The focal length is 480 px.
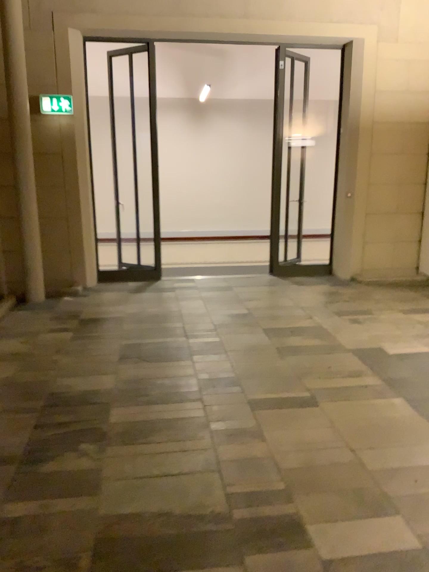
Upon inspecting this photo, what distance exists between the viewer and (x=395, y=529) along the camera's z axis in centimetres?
208

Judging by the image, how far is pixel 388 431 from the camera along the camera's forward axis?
286 centimetres

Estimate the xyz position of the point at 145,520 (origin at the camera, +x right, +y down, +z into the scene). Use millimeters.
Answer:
(-302, 1063, 2115)

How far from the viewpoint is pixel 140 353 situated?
13.2ft

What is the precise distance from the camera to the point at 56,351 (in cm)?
404

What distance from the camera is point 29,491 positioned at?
90.4 inches

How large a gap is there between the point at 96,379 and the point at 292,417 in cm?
145

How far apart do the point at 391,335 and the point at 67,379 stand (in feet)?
9.56

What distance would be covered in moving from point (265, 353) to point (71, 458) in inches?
76.4

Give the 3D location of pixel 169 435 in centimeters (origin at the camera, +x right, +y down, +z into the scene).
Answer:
(-25, 91, 279)

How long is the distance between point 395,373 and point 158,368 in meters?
1.82

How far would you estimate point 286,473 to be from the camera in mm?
2445

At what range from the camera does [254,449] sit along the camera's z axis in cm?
266

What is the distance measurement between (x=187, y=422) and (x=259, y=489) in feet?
2.41

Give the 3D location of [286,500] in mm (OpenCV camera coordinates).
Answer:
(340, 1037, 2250)

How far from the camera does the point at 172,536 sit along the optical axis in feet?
6.64

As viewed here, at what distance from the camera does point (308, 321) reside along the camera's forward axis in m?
4.89

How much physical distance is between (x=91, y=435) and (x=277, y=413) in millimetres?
1146
